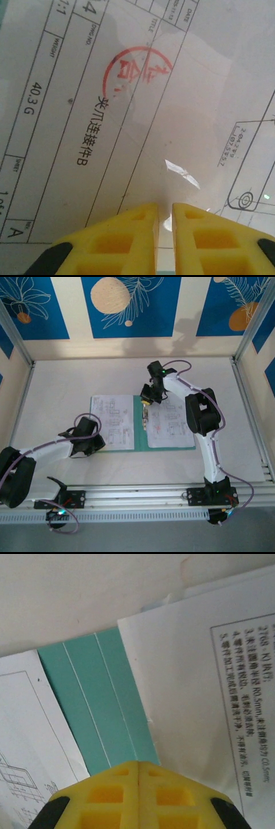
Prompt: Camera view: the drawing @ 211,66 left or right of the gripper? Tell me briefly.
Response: Right.

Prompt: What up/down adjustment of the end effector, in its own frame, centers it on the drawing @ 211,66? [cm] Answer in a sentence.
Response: The drawing @ 211,66 is 5.2 centimetres up.

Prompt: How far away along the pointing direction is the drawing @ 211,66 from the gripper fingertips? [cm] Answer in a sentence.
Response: The drawing @ 211,66 is 1.7 centimetres ahead.

